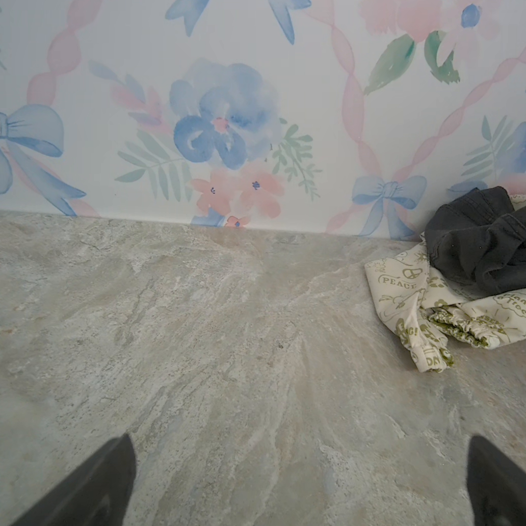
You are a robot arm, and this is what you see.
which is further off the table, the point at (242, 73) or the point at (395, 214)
point at (242, 73)

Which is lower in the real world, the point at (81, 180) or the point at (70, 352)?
point at (70, 352)

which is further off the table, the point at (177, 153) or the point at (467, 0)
point at (467, 0)

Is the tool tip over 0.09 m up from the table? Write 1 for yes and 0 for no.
1

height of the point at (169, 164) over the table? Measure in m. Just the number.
0.071

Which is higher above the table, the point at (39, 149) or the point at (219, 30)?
point at (219, 30)

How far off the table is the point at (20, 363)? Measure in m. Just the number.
0.000

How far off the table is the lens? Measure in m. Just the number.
0.289

